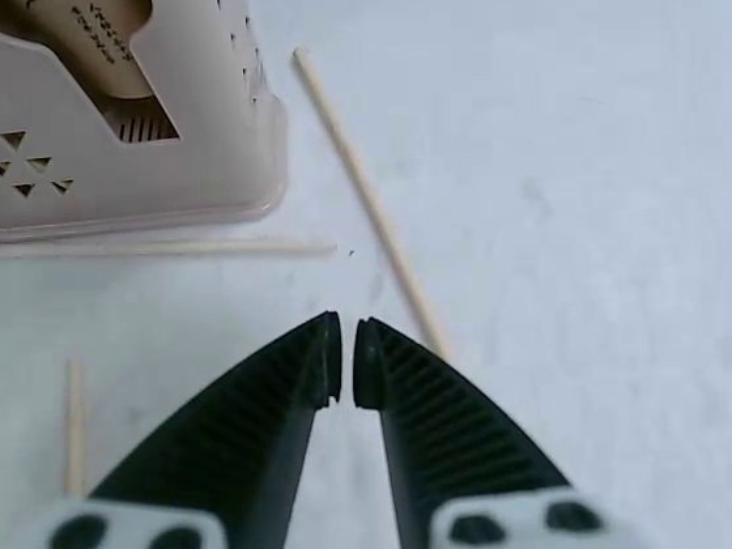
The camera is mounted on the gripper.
- What distance is the spot at pixel x=432, y=458 from the camera at? Report lengths in m. Just the number.
= 0.096
- What distance is the spot at pixel x=178, y=3 from the camera at? Report lengths in m. Just the number.
= 0.161
- What distance is the spot at pixel x=322, y=81 from the camera at? Report lengths in m. Just the number.
= 0.288
- What distance is the spot at pixel x=196, y=28 from the camera at? Report lengths in m. Just the number.
= 0.171
- What distance is the spot at pixel x=260, y=209 from the camera at? Report lengths in m. Just the number.
= 0.257
